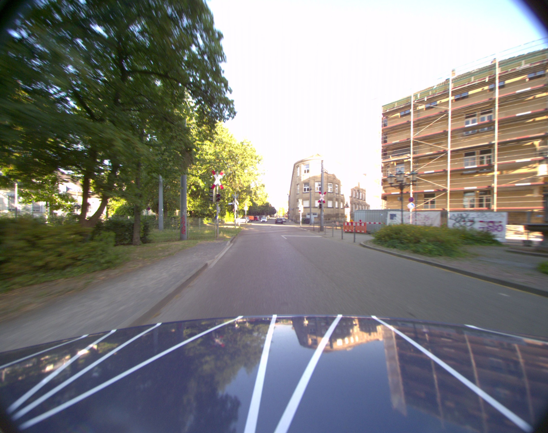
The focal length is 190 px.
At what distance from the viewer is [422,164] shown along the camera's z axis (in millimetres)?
20796

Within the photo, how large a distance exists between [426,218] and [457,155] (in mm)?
12270

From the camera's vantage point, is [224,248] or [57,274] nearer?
[57,274]

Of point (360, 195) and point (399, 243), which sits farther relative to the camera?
point (360, 195)

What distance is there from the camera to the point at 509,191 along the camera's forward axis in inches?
691

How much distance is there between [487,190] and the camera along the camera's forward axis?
62.2 ft

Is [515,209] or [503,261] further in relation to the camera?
[515,209]

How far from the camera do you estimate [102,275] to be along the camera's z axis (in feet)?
15.1

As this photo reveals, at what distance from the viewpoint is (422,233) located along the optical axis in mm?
8379

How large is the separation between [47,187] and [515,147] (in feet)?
104

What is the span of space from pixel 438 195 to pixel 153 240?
27.5 meters

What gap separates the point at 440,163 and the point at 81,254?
94.6ft

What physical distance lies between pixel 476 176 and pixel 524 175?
9.87 ft

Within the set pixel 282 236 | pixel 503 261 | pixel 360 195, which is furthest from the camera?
pixel 360 195

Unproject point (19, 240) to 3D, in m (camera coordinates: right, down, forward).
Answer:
(-4.88, 0.42, 3.68)

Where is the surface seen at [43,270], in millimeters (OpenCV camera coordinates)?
(-4926, 1109, 4101)

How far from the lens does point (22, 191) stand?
5144 millimetres

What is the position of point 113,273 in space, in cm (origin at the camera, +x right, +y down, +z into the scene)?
(-417, 141, 496)

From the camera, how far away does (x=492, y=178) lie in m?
18.4

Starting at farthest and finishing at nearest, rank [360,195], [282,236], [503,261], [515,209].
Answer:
[360,195]
[515,209]
[282,236]
[503,261]

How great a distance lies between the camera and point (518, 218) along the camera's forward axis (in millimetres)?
17438

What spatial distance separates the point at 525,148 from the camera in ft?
56.7

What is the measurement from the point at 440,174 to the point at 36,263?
28966 mm
